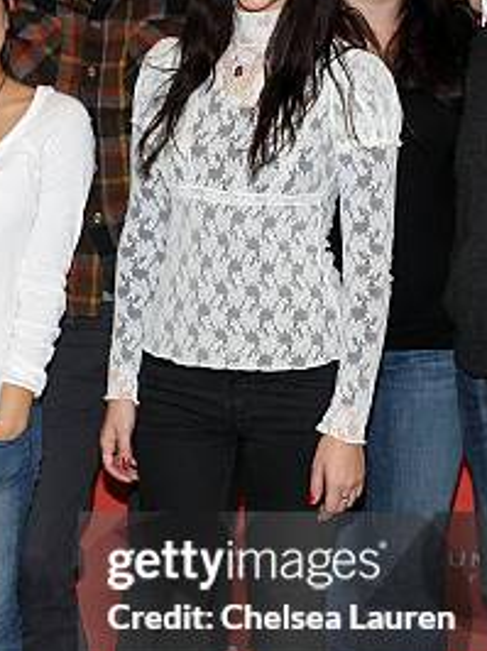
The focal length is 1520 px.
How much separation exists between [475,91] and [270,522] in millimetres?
770

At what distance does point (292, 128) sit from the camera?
223 centimetres

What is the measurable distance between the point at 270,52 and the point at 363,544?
1.03m

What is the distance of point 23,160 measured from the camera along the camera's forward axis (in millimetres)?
2296

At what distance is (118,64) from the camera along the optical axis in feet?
8.47

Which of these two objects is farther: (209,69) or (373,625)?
(373,625)

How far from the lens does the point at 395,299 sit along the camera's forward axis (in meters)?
2.59

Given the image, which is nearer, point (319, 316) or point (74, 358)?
point (319, 316)

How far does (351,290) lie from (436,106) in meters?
0.44

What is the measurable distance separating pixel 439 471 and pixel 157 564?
578mm

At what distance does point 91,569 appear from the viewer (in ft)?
10.5

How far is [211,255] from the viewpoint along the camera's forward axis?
2267 mm

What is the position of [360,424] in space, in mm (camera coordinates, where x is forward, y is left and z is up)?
(2262, -173, -147)

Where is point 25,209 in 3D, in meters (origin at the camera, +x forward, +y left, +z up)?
(2.30, 0.33, 0.18)

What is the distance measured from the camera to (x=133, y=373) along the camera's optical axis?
239cm

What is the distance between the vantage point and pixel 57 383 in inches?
106

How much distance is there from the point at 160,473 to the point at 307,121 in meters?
0.58

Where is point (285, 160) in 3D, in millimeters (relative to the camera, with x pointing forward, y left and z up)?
(2239, -61, 243)

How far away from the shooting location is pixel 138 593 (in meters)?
2.60

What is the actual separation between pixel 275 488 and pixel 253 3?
0.73 meters
